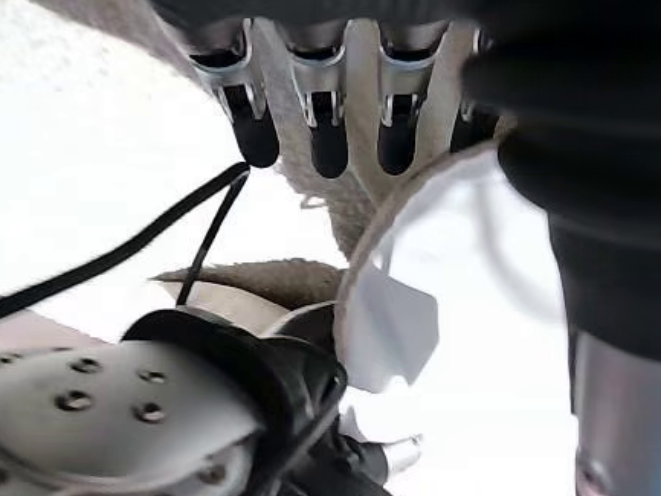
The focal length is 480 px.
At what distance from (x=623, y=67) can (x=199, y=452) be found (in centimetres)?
7.1

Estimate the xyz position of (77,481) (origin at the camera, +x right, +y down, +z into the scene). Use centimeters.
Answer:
(-3.2, 2.9, 5.7)

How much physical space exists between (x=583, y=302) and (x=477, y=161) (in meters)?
0.069

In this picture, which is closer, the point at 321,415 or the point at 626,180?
the point at 626,180

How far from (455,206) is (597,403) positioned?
72 mm

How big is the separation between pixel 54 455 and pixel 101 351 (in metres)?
0.022

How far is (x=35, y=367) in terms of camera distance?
0.232ft

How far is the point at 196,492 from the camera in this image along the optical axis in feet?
0.211

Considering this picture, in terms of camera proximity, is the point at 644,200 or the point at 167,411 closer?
the point at 644,200

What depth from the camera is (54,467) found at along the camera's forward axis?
5.8 cm

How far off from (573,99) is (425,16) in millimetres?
25

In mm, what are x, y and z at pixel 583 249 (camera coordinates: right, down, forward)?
(32, 0, 60)

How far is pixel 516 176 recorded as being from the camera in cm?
6.4

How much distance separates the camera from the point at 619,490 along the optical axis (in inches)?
2.85

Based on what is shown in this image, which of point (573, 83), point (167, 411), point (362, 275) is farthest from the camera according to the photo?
point (362, 275)

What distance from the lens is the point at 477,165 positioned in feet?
0.416

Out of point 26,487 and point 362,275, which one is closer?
point 26,487

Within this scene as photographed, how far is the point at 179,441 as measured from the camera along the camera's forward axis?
0.069 meters

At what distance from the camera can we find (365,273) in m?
0.138

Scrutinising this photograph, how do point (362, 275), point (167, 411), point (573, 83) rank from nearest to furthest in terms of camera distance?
point (573, 83) → point (167, 411) → point (362, 275)

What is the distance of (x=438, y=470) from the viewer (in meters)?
0.179

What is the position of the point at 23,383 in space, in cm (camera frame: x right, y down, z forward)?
(-4.3, 1.9, 6.7)

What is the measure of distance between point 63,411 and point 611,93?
0.251ft
